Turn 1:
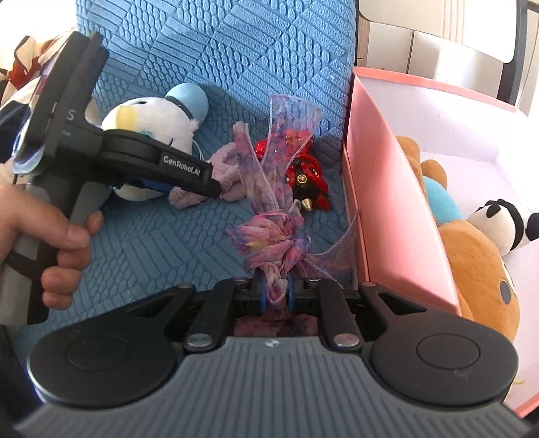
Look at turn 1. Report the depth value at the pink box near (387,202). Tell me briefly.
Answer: Estimated at 14.9 centimeters.
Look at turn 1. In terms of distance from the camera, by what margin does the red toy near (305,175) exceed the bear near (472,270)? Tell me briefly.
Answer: Close to 13.6 centimeters.
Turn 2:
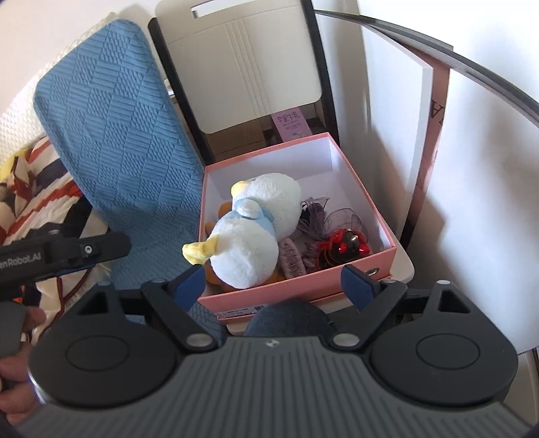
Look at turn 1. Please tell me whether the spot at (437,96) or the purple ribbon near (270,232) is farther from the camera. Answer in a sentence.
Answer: It's the spot at (437,96).
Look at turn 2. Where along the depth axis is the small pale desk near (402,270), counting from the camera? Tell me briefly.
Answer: About 40.2 centimeters.
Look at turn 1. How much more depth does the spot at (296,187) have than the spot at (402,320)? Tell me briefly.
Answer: 17.7 centimeters.
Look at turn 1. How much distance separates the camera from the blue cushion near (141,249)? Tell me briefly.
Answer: Roughly 23.9 centimeters.
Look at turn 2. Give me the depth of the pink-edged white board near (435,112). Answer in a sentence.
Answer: It's 32.8 centimeters away.
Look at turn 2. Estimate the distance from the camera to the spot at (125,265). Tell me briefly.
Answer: Roughly 57.4 centimeters from the viewpoint.
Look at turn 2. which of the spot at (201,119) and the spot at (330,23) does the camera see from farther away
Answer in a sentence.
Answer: The spot at (330,23) lies farther out.
